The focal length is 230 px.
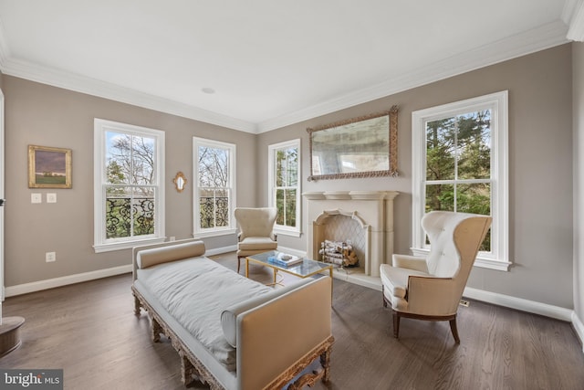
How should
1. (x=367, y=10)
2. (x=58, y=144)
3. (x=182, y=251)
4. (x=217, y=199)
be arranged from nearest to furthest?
(x=367, y=10) → (x=182, y=251) → (x=58, y=144) → (x=217, y=199)

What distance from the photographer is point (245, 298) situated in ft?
5.06

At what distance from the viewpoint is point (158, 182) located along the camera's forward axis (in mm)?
3852

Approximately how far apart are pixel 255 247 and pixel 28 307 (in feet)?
8.20

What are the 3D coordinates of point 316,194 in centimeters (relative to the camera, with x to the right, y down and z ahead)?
(40, -1, 379)

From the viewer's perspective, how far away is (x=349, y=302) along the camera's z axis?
260 centimetres

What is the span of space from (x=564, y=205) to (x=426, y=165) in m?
1.27

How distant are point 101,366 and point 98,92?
11.2ft

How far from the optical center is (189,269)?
6.90 ft

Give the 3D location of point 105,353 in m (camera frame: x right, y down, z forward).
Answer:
(-1.41, 1.19, 1.75)

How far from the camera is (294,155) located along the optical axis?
15.2ft

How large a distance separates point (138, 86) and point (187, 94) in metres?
0.66

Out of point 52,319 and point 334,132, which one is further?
point 334,132

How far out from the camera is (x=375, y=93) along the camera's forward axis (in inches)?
134

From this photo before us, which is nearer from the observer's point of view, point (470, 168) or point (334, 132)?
point (470, 168)

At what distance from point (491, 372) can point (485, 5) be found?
9.34ft

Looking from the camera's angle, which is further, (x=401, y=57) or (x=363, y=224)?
(x=363, y=224)

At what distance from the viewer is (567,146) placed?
216cm

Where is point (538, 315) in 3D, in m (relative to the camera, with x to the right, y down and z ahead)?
(2.42, 1.18, 2.26)

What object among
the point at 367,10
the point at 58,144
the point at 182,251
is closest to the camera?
the point at 367,10

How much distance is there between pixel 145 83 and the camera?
3.29 m

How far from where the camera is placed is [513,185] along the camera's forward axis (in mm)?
2422

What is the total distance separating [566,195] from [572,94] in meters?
0.93
